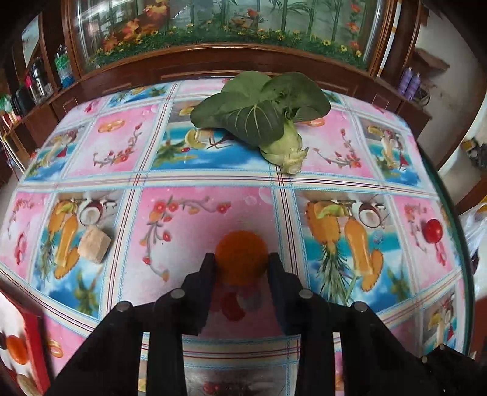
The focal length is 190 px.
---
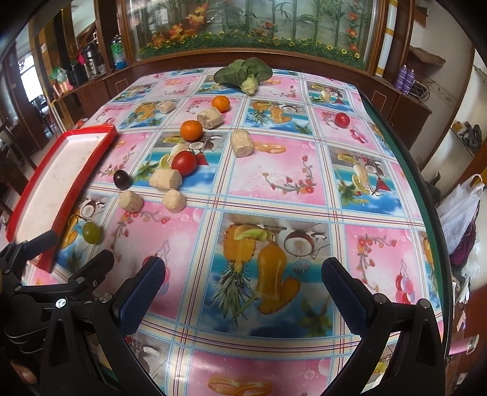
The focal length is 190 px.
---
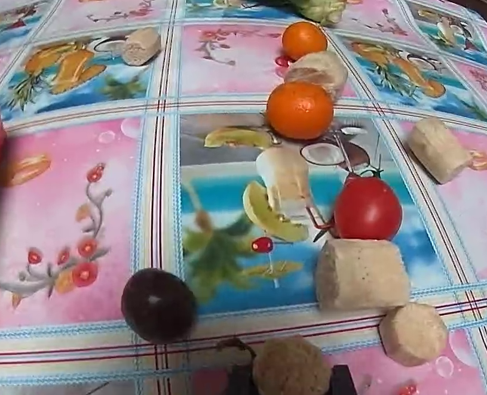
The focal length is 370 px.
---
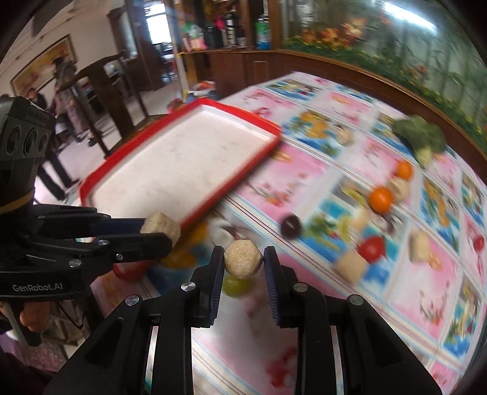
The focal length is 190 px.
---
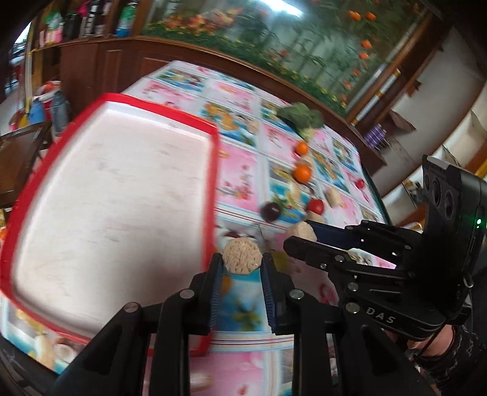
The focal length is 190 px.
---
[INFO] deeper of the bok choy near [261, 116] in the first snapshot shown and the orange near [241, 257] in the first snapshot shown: bok choy
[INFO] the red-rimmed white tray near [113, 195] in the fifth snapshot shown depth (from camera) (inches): 6.3
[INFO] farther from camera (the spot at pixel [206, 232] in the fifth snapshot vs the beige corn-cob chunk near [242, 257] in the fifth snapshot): spot at pixel [206, 232] in the fifth snapshot
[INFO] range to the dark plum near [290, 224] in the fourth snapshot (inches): 7.0
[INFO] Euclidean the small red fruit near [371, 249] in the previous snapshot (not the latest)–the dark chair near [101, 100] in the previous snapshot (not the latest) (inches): 44.6
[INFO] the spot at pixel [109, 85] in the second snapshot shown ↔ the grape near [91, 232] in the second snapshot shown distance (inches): 58.3
